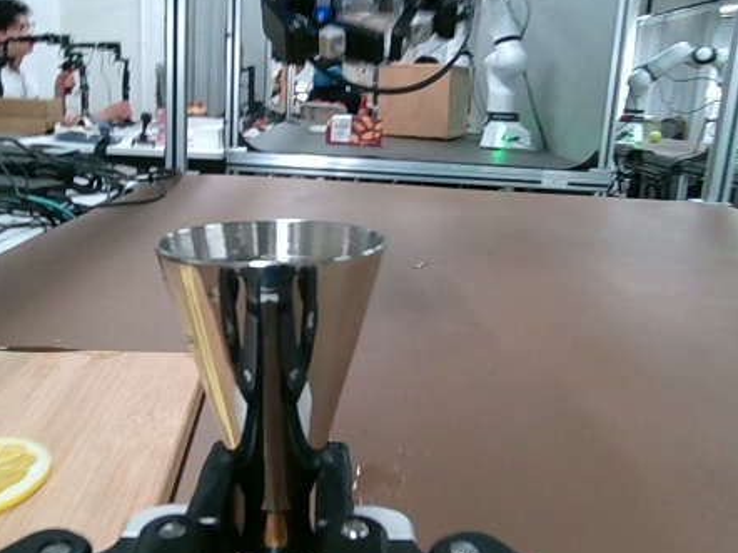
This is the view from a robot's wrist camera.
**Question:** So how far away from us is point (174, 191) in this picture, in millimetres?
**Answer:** Relative to the camera, point (174, 191) sits at a depth of 1188 millimetres.

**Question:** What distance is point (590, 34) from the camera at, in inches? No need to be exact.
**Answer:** From where the picture was taken, point (590, 34) is about 87 inches away.

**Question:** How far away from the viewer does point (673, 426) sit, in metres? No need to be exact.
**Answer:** Relative to the camera, point (673, 426) sits at a depth of 0.42 metres.

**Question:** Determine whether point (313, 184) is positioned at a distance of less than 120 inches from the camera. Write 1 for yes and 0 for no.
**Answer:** 1

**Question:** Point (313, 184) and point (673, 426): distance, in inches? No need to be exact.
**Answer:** Taking depth into account, point (313, 184) and point (673, 426) are 41 inches apart.

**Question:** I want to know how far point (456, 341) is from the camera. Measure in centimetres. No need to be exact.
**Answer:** Point (456, 341) appears at a camera distance of 54 centimetres.

